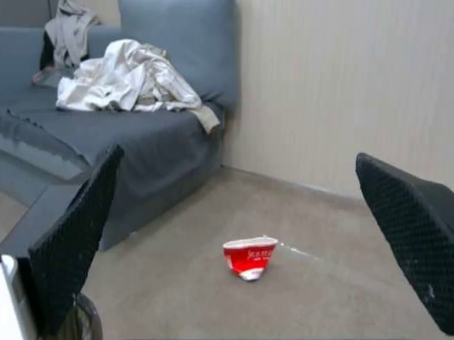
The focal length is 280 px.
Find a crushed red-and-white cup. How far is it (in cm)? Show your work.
Pixel: (247, 255)
Opposite edges: (227, 262), (270, 256)
Span in the image = √((270 - 227)² + (262 - 256)²) = 43 px
Physical span ≈ 12.2 cm
Depth = focal length × physical span / span in the image = 280 × 12.2 / 43 = 79.4 cm
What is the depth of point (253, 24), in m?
1.218
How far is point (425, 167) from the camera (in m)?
1.004
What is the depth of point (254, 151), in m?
1.348
